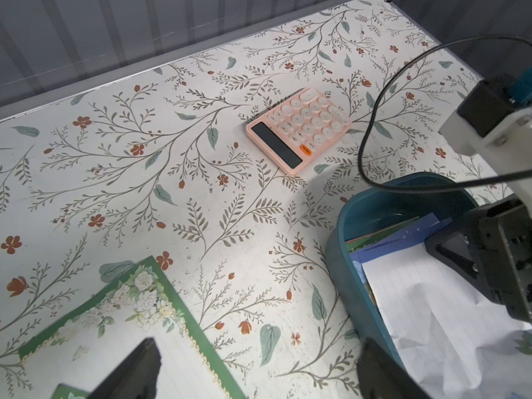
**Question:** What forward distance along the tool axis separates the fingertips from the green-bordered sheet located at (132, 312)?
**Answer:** Roughly 110 mm.

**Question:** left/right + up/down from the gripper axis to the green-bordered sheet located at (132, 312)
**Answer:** Move 113 mm to the left and 106 mm down.

